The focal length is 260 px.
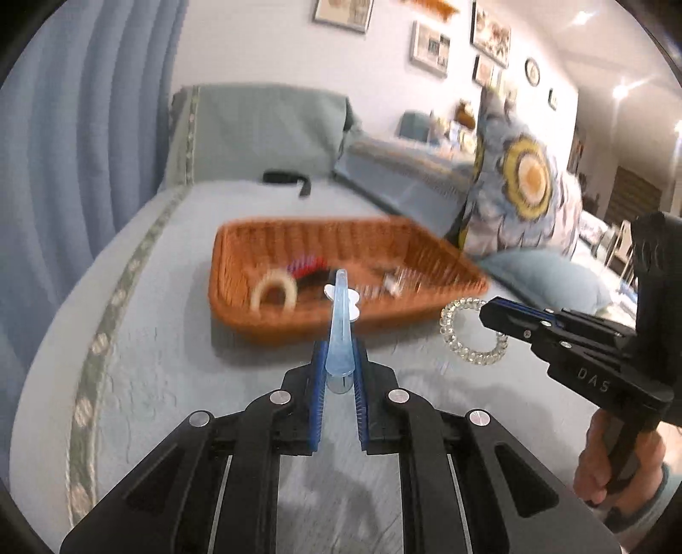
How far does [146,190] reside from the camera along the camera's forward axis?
739 millimetres

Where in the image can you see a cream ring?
(275,290)

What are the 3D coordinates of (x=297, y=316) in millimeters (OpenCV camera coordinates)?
(-31, 25, 185)

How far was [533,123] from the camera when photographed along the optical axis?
15.39 inches

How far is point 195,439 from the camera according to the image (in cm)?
5.6

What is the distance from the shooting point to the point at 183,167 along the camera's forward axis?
0.843 metres

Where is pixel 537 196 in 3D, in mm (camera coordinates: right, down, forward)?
(419, -181, 420)

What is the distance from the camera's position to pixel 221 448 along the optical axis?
0.198ft

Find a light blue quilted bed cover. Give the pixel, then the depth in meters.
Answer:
[149, 375], 0.175 meters

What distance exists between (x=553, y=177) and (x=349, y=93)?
3.620ft

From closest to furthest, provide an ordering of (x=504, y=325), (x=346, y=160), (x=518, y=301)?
1. (x=504, y=325)
2. (x=518, y=301)
3. (x=346, y=160)

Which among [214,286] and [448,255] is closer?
[214,286]

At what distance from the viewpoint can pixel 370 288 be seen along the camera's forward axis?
305 mm

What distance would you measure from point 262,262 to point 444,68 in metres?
1.706

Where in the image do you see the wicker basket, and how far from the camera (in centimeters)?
[239,315], 17.5 centimeters

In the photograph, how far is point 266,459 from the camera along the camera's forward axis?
0.171 ft

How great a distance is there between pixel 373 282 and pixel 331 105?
1.062 metres

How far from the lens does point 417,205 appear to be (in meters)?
0.655

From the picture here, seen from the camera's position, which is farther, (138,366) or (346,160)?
(346,160)

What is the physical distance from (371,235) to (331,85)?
1.149 metres

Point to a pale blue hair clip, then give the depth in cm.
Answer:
(341, 324), 13.2 cm
